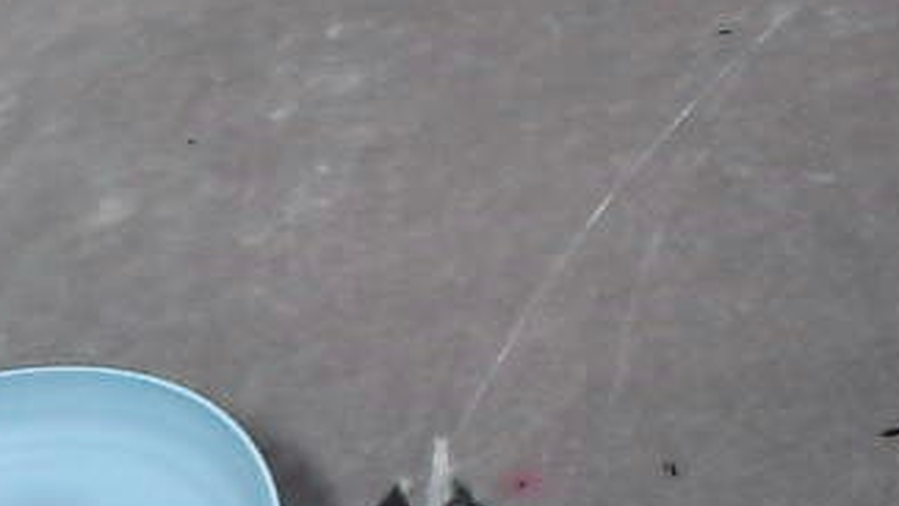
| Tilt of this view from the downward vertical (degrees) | 58° |
